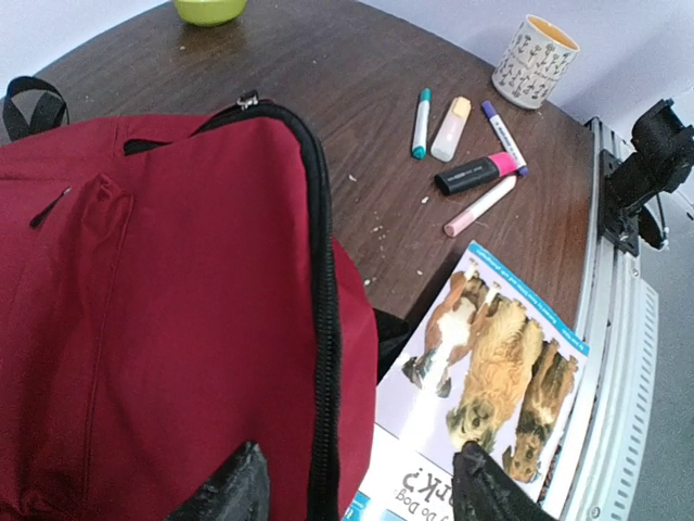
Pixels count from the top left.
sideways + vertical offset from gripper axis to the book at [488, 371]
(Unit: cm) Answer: right: 9.2 / down: 7.8
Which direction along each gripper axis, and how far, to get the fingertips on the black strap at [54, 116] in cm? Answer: left: 27.5 / up: 11.8 / forward: 20.2
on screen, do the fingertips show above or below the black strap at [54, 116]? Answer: below
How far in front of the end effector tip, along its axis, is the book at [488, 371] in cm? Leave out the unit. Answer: 12.9
